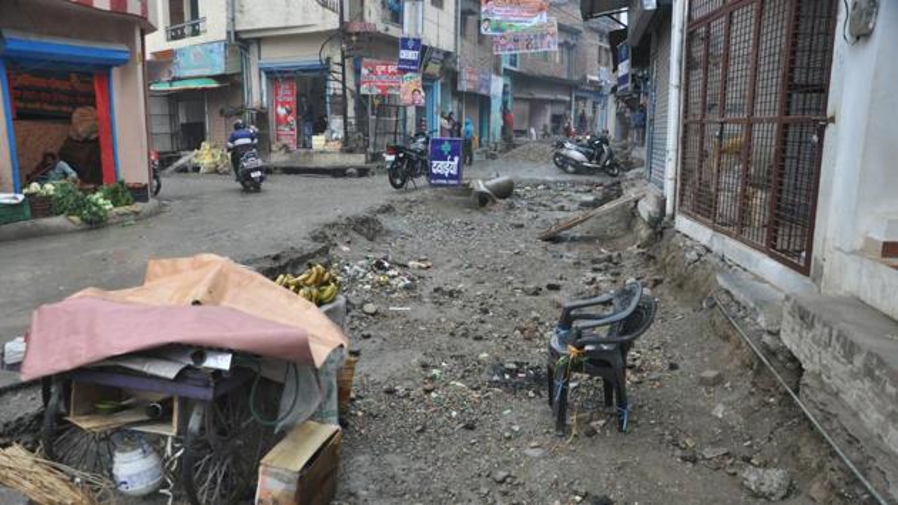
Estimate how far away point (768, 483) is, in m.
3.447
